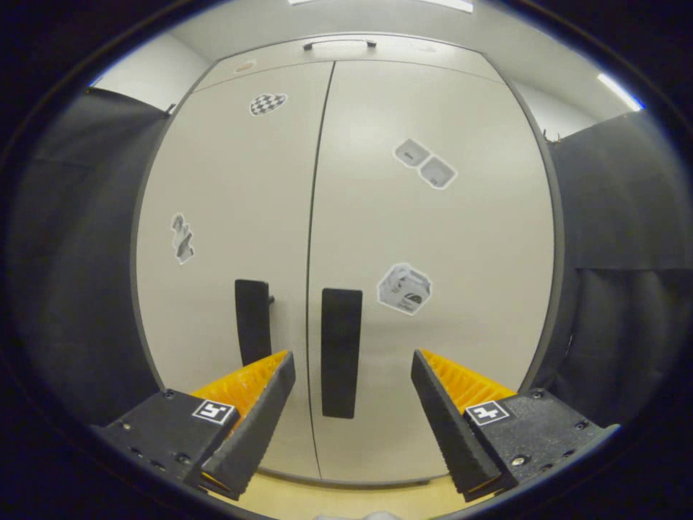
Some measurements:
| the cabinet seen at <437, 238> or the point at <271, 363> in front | The point at <271, 363> |
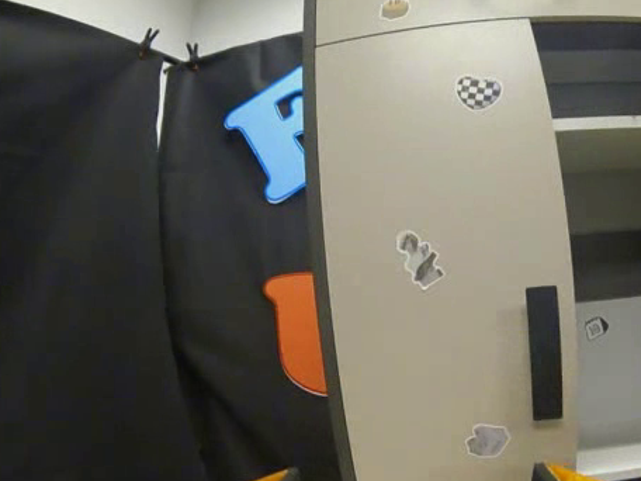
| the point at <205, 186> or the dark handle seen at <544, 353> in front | The dark handle seen at <544, 353> |
